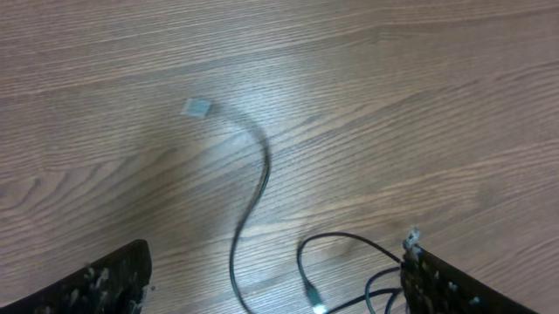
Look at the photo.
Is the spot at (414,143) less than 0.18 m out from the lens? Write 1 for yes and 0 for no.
0
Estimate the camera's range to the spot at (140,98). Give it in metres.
0.326
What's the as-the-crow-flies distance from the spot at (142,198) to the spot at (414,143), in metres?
0.368
